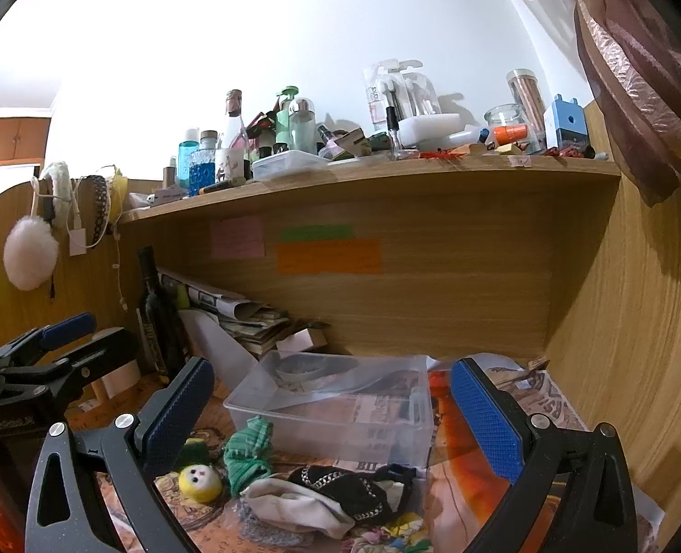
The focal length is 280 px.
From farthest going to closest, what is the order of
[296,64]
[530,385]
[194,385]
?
1. [296,64]
2. [530,385]
3. [194,385]

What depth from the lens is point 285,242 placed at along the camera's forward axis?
1.787 feet

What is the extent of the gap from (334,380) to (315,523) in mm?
297

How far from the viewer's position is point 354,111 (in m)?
0.465

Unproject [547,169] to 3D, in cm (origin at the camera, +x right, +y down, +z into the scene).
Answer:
(19.7, -10.2, 19.9)

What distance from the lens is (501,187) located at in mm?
341

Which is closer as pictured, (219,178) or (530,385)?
(219,178)

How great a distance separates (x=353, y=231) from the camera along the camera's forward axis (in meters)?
0.499

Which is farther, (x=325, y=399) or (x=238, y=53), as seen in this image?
(x=238, y=53)

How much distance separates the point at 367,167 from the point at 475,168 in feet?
0.344

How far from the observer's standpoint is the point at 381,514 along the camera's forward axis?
0.562ft

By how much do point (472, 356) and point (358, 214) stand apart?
332 millimetres

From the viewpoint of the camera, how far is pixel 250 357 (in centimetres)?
46.5

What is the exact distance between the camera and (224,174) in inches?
13.66

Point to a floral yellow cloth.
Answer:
[394,546]

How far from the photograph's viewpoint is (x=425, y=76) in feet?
1.209

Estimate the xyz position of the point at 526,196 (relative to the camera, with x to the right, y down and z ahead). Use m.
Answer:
(0.314, -0.136, 0.384)

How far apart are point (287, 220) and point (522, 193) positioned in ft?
1.437
